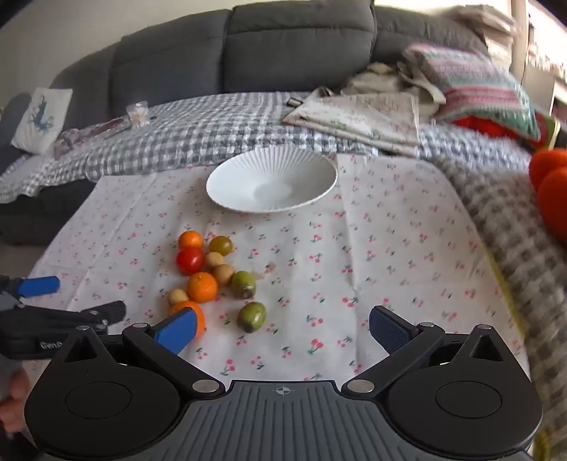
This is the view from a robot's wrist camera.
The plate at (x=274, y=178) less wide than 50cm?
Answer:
Yes
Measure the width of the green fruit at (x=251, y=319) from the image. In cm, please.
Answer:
3.6cm
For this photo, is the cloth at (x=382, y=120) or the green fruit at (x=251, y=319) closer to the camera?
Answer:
The green fruit
